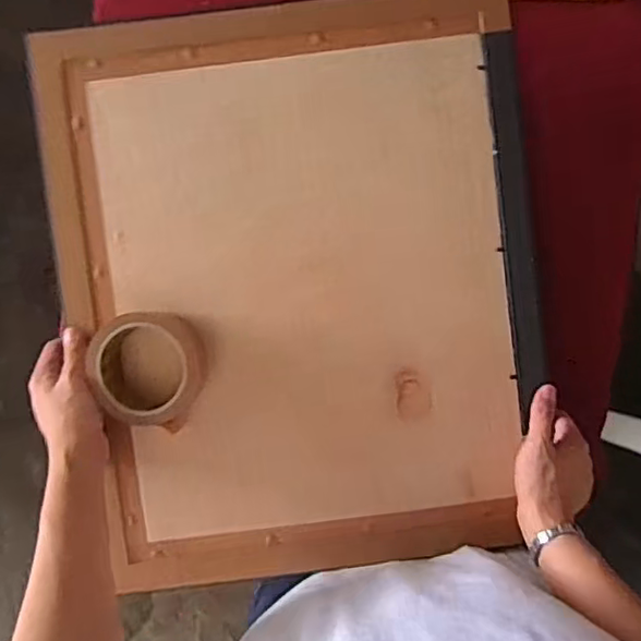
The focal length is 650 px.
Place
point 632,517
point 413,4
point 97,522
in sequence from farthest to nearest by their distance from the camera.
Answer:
point 632,517 > point 413,4 > point 97,522

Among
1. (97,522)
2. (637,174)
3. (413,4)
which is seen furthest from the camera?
(637,174)

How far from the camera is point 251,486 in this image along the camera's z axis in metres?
0.632

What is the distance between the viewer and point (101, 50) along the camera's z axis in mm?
625

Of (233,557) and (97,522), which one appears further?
(233,557)

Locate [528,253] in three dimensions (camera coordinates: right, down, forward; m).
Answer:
(0.201, -0.065, 0.626)

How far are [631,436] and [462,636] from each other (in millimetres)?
755

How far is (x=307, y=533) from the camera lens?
64.4 centimetres

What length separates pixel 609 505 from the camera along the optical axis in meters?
1.507

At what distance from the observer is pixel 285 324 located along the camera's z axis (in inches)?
24.89

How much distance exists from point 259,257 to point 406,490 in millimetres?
271

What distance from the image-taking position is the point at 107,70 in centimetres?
62.8

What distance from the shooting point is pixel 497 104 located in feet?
2.072

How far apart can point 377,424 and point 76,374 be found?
28.4cm

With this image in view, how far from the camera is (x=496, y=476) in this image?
25.36 inches

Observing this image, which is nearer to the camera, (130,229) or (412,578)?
(412,578)

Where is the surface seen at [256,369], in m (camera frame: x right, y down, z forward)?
(-0.062, 0.047, 0.631)

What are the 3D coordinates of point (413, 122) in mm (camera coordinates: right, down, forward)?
(90, -191, 631)

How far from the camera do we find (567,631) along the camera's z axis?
392 millimetres

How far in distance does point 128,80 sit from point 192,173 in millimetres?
107

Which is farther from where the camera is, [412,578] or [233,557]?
[233,557]

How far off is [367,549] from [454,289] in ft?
0.900

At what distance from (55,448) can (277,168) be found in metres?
0.327
